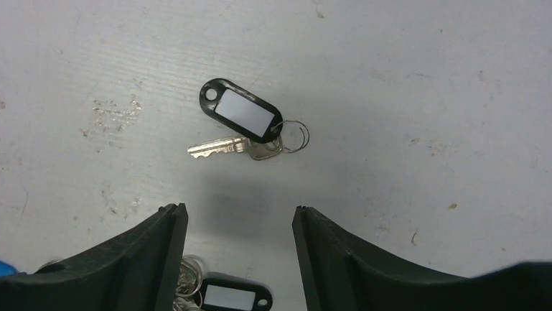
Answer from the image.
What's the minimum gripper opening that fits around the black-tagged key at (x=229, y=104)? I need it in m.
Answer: I'd say 0.022m.
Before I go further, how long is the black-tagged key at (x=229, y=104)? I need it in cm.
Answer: It comes to about 4.9cm.
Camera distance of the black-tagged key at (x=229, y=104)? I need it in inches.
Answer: Estimated at 6.7in.
